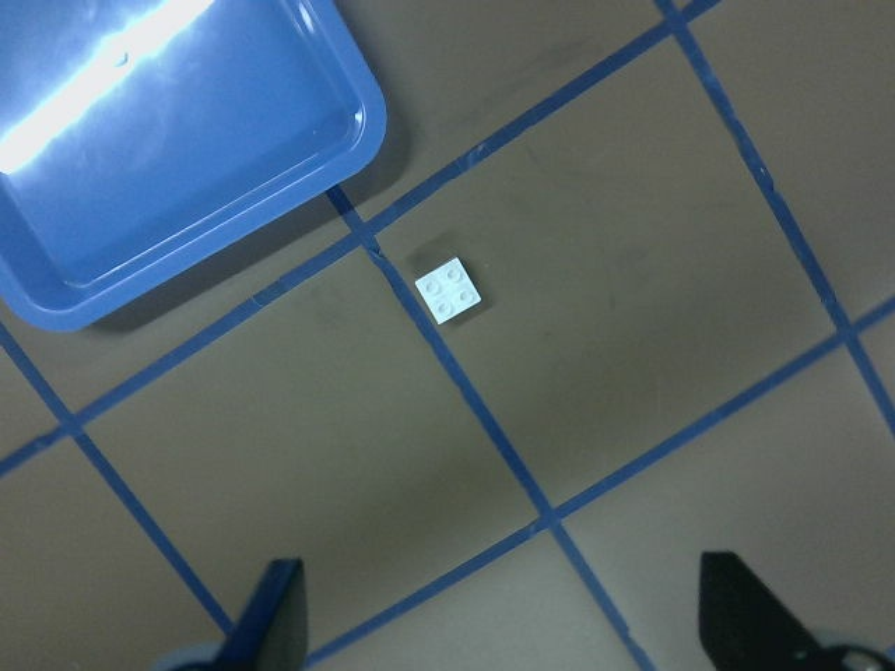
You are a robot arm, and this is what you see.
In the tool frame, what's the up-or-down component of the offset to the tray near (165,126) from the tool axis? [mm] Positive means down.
-162

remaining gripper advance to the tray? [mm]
271

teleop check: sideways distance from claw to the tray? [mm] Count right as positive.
-193

